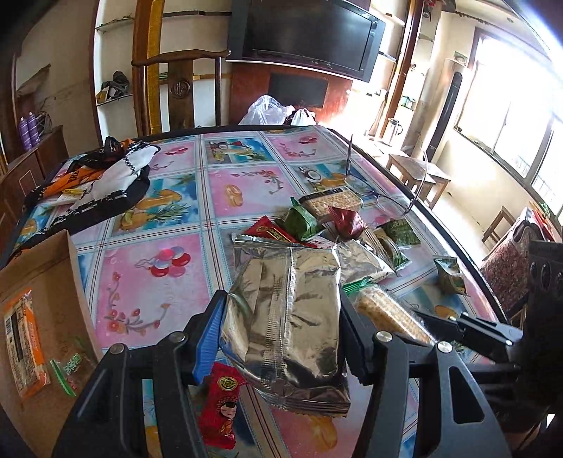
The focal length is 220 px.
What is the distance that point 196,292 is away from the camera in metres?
0.19

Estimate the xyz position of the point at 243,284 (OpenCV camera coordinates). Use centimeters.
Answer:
(-2.0, 2.5, 11.2)

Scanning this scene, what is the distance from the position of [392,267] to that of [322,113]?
183.7 centimetres

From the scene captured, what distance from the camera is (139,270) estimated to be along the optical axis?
196 mm

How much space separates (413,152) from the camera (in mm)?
2287

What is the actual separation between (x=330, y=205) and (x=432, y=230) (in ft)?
0.68

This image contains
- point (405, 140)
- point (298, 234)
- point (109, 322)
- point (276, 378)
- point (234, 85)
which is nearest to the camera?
point (276, 378)

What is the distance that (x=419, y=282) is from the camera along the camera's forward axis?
0.788 ft

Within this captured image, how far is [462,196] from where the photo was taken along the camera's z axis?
1.90 meters

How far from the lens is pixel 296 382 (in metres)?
0.08

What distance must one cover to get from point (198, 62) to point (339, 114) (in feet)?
4.28

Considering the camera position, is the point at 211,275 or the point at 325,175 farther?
the point at 325,175

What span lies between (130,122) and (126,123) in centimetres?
3.5

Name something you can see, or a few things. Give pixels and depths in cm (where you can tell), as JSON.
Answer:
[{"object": "cracker pack", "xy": [390, 314], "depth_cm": 13.3}, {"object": "cardboard box", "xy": [46, 282]}, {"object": "small red pack", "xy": [221, 401], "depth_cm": 11.8}, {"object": "silver foil pack", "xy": [284, 306], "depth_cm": 10.1}, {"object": "black-and-white bag", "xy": [102, 183], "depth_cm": 23.7}, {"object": "table", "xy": [147, 292], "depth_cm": 18.2}]

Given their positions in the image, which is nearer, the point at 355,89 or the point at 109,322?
the point at 109,322

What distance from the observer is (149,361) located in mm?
61

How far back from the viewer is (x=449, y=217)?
5.786ft

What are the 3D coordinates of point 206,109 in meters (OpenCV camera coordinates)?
(-0.522, -0.893, 1.263)
